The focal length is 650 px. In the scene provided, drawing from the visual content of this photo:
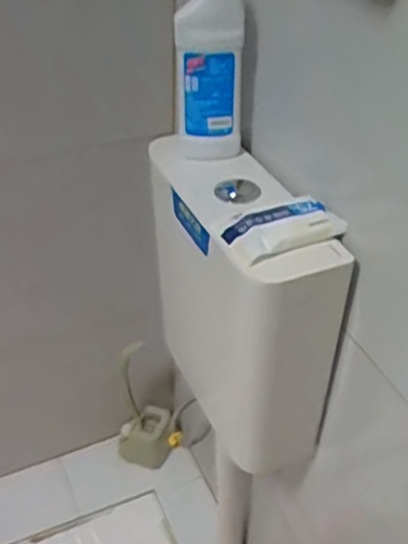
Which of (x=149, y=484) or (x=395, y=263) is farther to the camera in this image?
(x=149, y=484)

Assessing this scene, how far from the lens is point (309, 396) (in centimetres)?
83.5

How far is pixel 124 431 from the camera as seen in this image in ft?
5.373

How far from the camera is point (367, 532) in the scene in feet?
4.126

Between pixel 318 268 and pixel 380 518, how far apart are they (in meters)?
0.781

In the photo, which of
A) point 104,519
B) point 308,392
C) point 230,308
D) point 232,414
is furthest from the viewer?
point 104,519

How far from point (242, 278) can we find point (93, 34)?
462mm

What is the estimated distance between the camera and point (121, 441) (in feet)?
5.320

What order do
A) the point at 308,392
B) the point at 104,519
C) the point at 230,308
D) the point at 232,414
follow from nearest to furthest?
the point at 230,308
the point at 308,392
the point at 232,414
the point at 104,519

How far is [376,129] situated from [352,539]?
2.829 ft

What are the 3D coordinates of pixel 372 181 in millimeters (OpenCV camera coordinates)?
(204, -110, 788)

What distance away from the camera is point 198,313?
845 millimetres

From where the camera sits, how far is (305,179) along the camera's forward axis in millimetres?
856

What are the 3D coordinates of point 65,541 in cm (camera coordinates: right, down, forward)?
(-31.6, 61.8, 150.3)

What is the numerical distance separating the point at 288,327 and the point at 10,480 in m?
1.138

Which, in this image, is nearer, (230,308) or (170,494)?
(230,308)

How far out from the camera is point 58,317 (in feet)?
5.130

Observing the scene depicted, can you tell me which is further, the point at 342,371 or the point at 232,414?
the point at 232,414

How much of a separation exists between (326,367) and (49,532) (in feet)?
3.201

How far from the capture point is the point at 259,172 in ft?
2.937

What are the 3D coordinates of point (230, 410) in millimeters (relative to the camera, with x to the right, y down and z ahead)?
(38, 199, 934)

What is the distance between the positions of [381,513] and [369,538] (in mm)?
54

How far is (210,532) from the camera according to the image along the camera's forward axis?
150.0 cm
